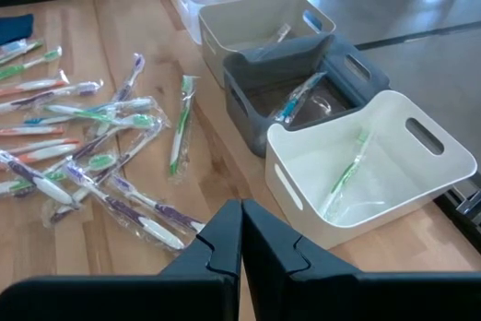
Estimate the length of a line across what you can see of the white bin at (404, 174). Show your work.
Actual span: about 20.6 cm
Edges: (275, 198), (439, 125)
Apparent span = sqrt((439 - 275)^2 + (198 - 125)^2) = 180 px
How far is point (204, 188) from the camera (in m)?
0.377
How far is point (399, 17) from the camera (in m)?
2.305
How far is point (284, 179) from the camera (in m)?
0.320
